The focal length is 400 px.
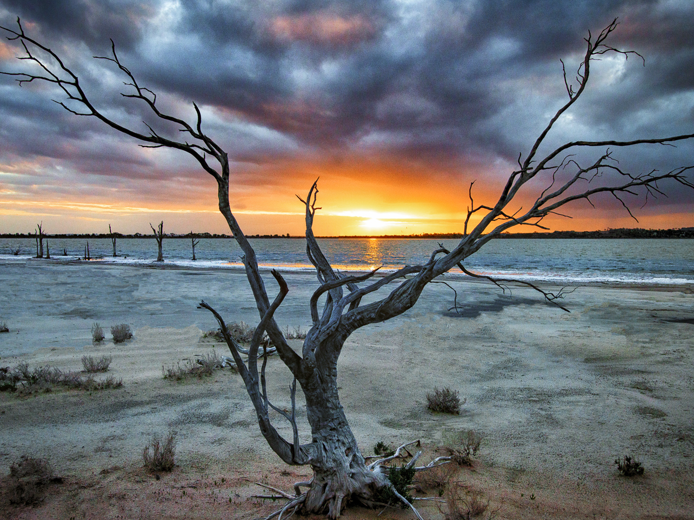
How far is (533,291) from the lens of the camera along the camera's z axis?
26306mm

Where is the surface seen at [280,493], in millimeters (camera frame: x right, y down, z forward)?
(-646, 2238, 3860)

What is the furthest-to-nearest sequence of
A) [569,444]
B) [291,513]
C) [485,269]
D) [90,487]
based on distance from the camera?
[485,269] → [569,444] → [90,487] → [291,513]

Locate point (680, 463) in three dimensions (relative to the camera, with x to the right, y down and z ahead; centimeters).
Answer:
(401, 245, 503)

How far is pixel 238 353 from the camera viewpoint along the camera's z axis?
9.80ft

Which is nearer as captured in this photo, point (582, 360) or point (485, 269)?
point (582, 360)

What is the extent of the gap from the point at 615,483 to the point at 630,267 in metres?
54.6

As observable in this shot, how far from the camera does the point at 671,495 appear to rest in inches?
171

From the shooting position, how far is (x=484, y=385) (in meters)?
8.33

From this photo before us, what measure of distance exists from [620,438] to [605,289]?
24.1 m

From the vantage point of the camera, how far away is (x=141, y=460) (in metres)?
5.00

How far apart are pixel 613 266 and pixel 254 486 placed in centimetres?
5861

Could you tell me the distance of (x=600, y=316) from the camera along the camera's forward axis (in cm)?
1610

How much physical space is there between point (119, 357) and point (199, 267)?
3935cm

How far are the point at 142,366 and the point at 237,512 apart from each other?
6328 mm

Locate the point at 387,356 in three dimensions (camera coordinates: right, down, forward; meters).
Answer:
(1.04, 2.54, 10.68)

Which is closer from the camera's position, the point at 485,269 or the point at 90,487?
the point at 90,487

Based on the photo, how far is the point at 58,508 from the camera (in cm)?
384

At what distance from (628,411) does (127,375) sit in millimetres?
9409

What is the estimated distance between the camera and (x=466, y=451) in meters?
5.11

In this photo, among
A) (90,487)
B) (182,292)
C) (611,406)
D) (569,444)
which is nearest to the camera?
(90,487)

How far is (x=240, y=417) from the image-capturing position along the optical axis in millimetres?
6556

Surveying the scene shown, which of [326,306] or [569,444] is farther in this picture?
[569,444]
